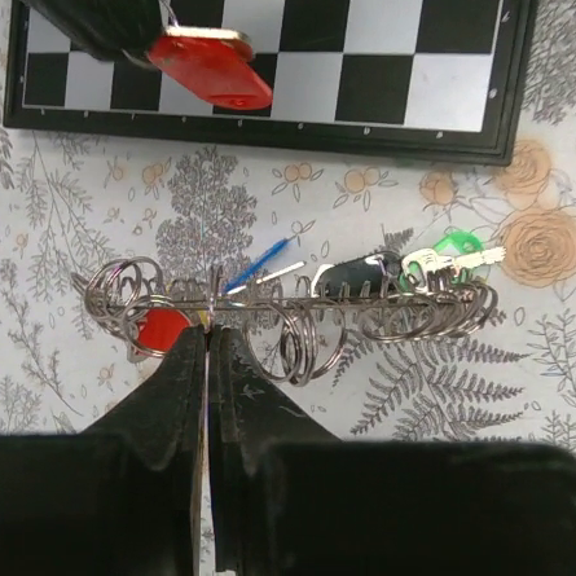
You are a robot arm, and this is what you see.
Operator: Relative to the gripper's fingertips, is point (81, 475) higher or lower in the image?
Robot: lower
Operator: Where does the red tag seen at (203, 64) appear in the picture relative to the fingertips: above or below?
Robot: above
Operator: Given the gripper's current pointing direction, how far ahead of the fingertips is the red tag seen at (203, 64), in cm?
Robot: 3.6
